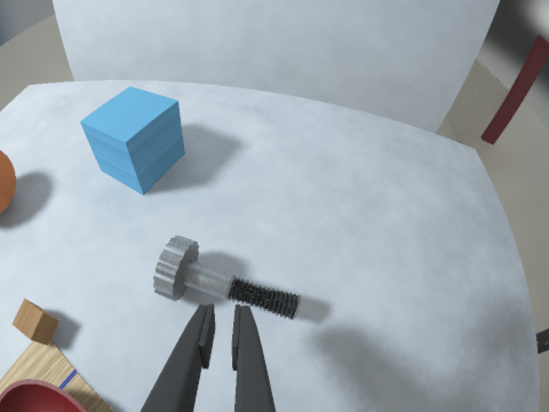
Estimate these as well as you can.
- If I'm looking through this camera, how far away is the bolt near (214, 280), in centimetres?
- 14.2 centimetres
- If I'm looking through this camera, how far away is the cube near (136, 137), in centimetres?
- 16.2 centimetres
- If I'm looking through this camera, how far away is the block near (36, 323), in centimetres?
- 10.5 centimetres
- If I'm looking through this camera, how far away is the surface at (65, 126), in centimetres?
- 23.7 centimetres
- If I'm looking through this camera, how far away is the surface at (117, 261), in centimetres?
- 16.3 centimetres
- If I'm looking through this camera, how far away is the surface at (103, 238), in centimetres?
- 17.1 centimetres
